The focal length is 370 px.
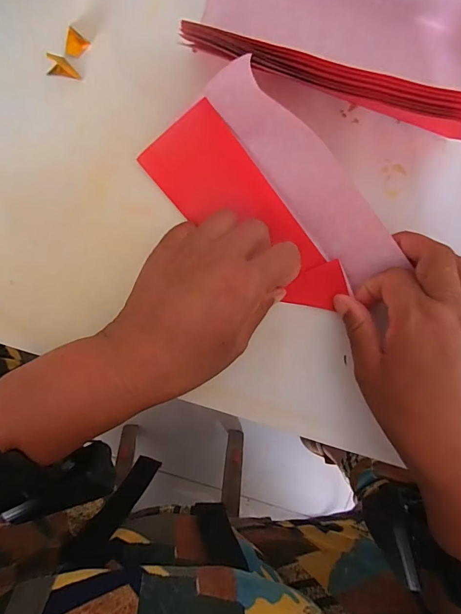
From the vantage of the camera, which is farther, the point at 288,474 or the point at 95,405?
the point at 288,474

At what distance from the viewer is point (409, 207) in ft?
0.921

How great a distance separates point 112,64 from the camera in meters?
0.260

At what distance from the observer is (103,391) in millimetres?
204

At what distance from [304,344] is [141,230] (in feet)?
0.496

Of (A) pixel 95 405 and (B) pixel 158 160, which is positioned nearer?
(A) pixel 95 405

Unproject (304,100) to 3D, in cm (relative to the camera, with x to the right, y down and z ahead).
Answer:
(5.4, -15.1, 27.1)

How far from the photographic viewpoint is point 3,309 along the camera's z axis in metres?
0.266

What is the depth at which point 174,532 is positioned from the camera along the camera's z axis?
0.371 metres

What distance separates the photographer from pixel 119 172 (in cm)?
26.4

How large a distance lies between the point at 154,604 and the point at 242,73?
340 mm

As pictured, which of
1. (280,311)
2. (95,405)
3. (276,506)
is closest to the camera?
(95,405)

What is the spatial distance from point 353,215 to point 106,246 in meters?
0.175

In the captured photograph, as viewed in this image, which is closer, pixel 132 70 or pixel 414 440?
pixel 414 440

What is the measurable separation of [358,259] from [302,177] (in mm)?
72

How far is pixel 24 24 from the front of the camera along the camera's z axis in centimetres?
24.9

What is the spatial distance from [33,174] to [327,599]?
0.447 meters

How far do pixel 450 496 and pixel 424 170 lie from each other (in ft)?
0.729

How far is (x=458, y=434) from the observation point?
22.2 centimetres

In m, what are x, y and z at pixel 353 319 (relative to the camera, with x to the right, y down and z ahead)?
(0.086, 0.009, 0.264)

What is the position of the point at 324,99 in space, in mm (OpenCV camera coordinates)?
(68, -151, 271)

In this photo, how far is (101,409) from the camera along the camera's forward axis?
0.672 ft

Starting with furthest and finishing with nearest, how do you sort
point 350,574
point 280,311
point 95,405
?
point 350,574 → point 280,311 → point 95,405
